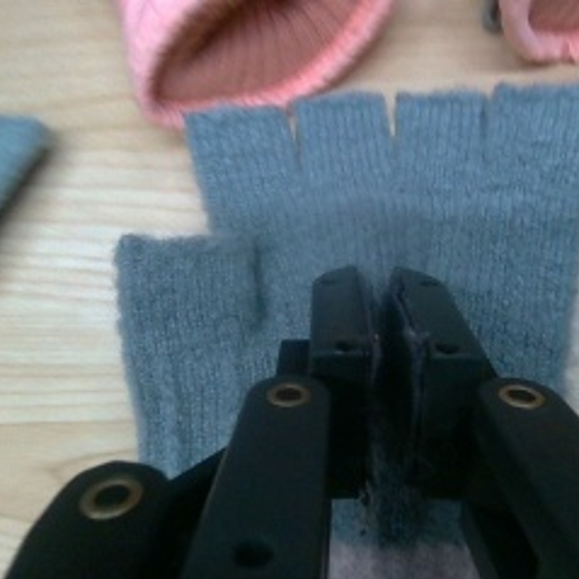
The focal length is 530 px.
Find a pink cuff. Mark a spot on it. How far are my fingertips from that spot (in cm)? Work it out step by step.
Where the fingertips would meet: at (363, 321), depth ≈ 11.2 cm
Pink cuff: at (221, 52), depth ≈ 15.5 cm
Forward = object depth − fingertip depth = 15.5 − 11.2 = 4.3 cm
Right of the fingertips ≈ -3.8 cm
Down from the fingertips ≈ -7.7 cm
Total distance = √(forward² + right² + down²) = √(4.3² + (-3.8)² + (-7.7)²) = 9.6 cm
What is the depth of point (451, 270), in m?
0.12
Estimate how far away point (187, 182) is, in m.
0.17
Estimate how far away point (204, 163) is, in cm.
13.9
